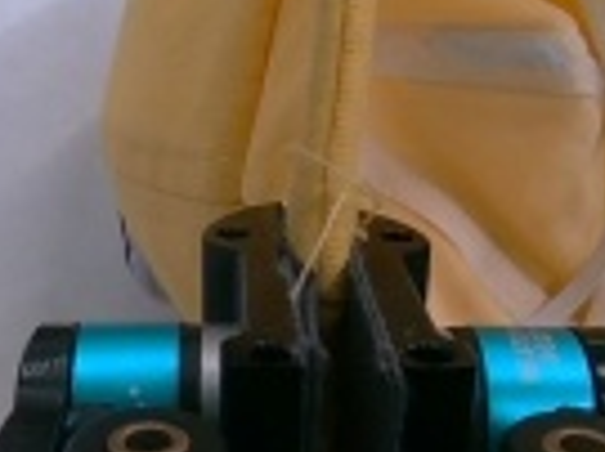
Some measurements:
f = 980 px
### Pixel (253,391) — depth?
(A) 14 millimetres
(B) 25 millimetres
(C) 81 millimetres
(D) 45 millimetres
C

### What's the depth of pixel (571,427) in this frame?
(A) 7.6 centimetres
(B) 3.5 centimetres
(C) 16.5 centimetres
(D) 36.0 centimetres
A

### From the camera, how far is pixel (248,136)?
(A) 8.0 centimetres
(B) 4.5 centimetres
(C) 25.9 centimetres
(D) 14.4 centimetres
D

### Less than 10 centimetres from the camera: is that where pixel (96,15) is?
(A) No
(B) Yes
A

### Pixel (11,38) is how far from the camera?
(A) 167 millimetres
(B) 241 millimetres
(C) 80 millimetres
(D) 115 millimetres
B

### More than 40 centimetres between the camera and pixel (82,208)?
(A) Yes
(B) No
B

